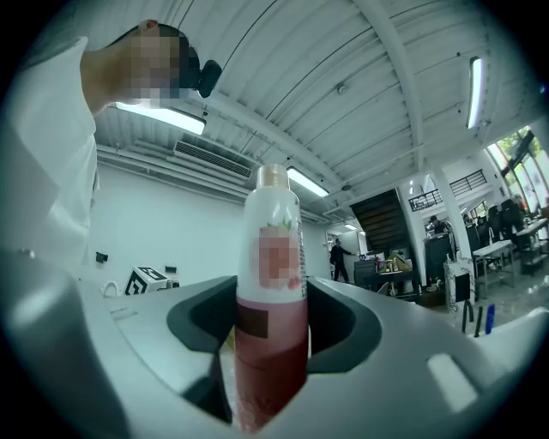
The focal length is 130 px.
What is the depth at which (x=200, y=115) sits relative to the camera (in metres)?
1.270

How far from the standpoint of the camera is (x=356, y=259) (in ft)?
12.997

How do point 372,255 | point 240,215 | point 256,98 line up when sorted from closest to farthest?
point 256,98, point 240,215, point 372,255

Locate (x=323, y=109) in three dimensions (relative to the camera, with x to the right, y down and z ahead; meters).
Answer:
(0.601, -1.338, 1.288)

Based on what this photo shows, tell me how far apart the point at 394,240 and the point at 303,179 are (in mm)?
4050

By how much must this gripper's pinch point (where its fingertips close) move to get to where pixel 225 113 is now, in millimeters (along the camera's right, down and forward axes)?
(-565, -1223, 1082)

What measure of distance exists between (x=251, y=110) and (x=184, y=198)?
6.188 feet

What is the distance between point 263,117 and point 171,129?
1341mm

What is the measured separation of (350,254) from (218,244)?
430.7 cm

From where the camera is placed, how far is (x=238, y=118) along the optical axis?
1268 mm

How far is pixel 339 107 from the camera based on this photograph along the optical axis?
1.240m

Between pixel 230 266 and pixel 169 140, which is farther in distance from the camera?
pixel 230 266

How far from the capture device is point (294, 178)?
2.096m

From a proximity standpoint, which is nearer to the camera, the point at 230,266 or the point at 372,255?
the point at 230,266

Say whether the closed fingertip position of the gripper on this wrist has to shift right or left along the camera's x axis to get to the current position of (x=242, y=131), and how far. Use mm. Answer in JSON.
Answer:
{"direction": "left", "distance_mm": 458}

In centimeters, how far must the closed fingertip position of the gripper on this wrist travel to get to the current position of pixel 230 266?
257.0

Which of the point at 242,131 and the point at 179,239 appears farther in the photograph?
the point at 179,239

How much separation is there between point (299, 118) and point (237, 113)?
2.592ft

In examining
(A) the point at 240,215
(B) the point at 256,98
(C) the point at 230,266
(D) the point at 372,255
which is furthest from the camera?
(D) the point at 372,255

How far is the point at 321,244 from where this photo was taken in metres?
4.386

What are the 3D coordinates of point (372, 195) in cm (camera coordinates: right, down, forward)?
(247.7, -54.7, 283.3)

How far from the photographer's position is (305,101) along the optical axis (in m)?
1.213

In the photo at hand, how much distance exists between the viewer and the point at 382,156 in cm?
193.2

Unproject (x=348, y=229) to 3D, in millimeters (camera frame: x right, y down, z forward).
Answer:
(3156, 557, 5149)

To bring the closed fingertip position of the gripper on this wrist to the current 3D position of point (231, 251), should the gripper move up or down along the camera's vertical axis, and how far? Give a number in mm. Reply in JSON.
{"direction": "down", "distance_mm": 642}

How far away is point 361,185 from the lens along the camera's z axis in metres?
2.874

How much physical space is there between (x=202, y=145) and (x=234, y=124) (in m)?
0.674
